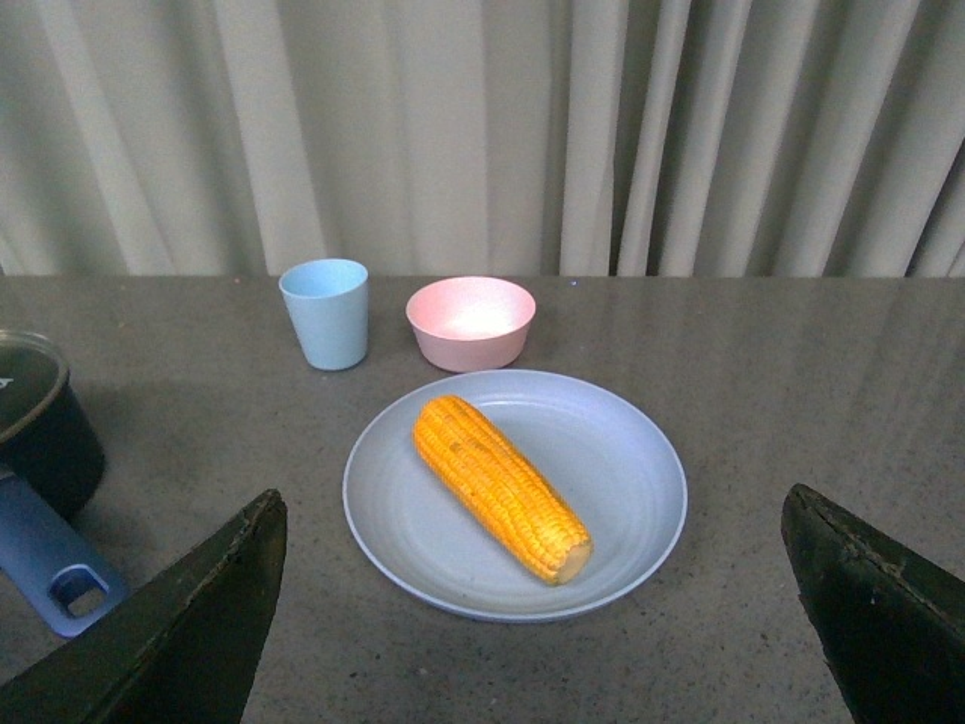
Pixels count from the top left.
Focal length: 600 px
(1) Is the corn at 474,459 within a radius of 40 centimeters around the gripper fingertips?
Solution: yes
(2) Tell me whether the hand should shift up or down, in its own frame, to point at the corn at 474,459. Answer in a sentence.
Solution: To aim directly at the corn at 474,459, the end effector must shift, in its own frame, down.
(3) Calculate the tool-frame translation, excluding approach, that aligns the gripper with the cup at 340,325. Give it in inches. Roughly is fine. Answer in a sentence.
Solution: To line the gripper up with the cup at 340,325 in its own frame, it should move 5 inches to the left and 6 inches down.
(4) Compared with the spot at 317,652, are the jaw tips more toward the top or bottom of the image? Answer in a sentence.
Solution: The jaw tips are closer to the top edge than the spot at 317,652.
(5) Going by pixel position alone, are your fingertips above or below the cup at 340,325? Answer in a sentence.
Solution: In the picture, the fingertips are below the cup at 340,325.
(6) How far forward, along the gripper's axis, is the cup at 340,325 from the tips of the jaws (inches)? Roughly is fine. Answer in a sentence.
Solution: To be level with the cup at 340,325, the gripper must still advance 15 inches.
